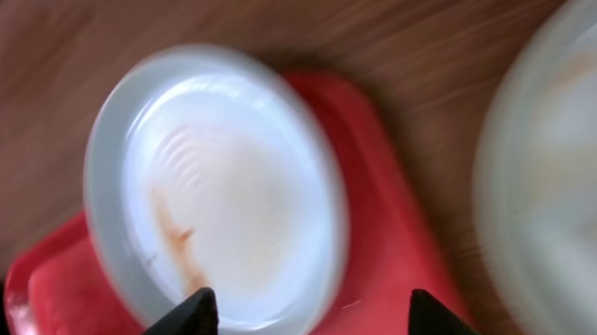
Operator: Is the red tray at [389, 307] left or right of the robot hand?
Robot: right
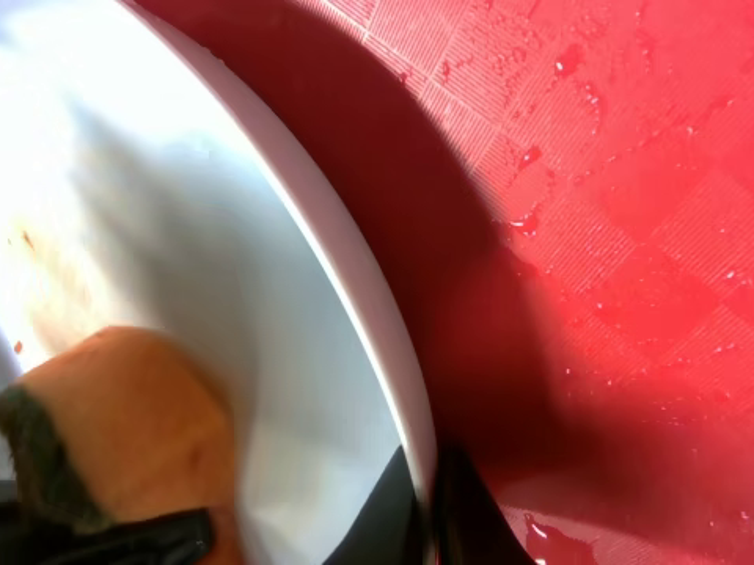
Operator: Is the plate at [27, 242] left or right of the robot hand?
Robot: left
